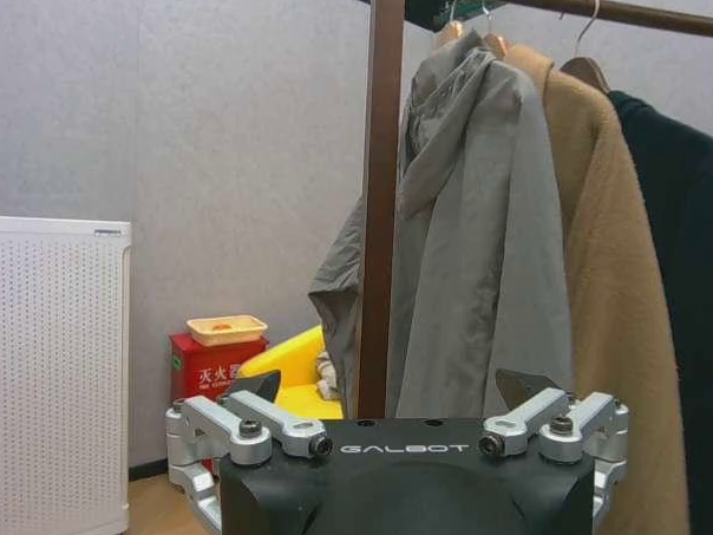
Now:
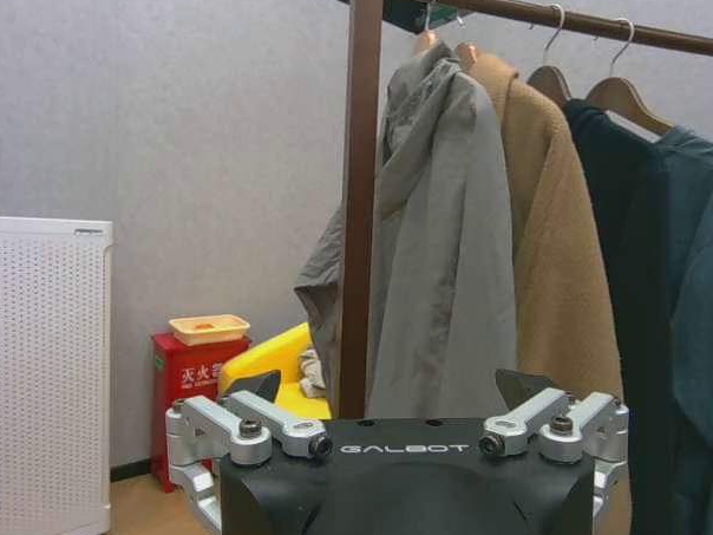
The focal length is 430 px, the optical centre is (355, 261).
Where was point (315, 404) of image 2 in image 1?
[328, 406]
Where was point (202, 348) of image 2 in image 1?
[219, 349]
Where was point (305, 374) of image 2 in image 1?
[322, 376]
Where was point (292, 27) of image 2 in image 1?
[309, 26]
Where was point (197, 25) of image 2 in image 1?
[215, 25]
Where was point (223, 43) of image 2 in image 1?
[241, 42]
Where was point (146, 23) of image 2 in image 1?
[165, 23]
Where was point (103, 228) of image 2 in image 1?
[122, 229]
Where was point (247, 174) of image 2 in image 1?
[264, 174]
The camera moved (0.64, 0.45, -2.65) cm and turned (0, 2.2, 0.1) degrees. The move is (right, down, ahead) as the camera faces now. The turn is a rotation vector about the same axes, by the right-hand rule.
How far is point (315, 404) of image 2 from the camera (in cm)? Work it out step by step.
Same point in image 1: (328, 406)
Lens distortion: small
Corrected for the turn = (328, 406) rotated by (0, -2.2, -0.1) degrees = (312, 407)
Disparity in x = 312 − 315 = -3 px, too small to triangulate
Estimated depth ≈ 156.4 cm
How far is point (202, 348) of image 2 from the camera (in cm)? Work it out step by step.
Same point in image 1: (219, 349)
Lens distortion: small
Corrected for the turn = (219, 349) rotated by (0, -2.2, -0.1) degrees = (201, 350)
Disparity in y = 350 − 348 = 2 px, too small to triangulate
Estimated depth ≈ 159.5 cm
